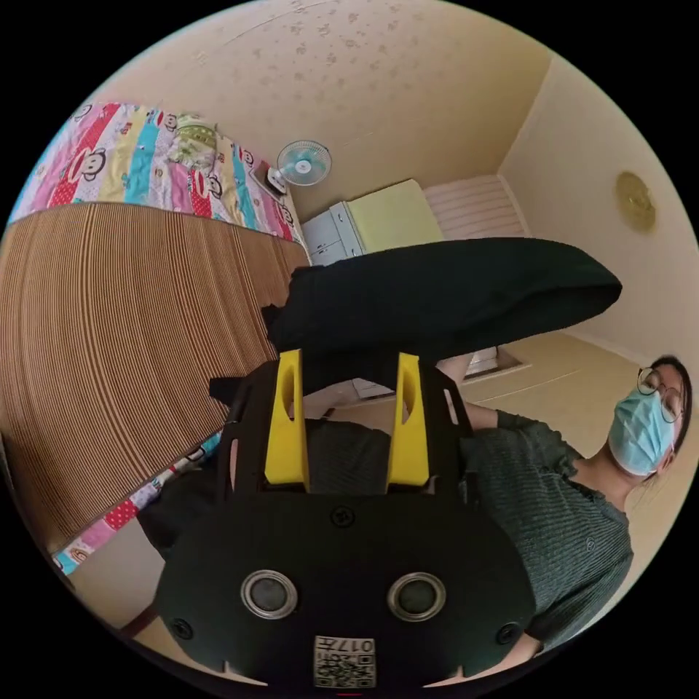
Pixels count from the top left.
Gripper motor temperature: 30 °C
Prompt: what's the gap in depth from pixel <470, 391> to the white cabinet at <331, 232>
Measure in feet. Just the number.
Response: 1.4

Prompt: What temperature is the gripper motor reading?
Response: The gripper motor is reading 30 °C.

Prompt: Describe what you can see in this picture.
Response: A black gripper with yellow fingers is near a piece of black fabric in a bedroom, with a striped mat on a bed, a fan, a pale cabinet and a person wearing glasses and a blue face mask.

Prompt: For this image, determine the depth of pixel <373, 229>. Measure in feet. Just the number.
Response: 6.9

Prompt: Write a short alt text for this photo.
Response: A fisheye view from a gripper in a bedroom, with black fabric in front of it and a person in a face mask to one side.

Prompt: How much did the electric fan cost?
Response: Can't tell from the photo.

Prompt: Please report the distance between the lens and pixel <190, 306>. Measure in feet. Just the number.
Response: 1.7

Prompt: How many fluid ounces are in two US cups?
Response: Two US cups hold 16 US fluid ounces.

Prompt: Depth estimate for pixel <194, 220>, please. Measure in feet. Just the number.
Response: 1.8

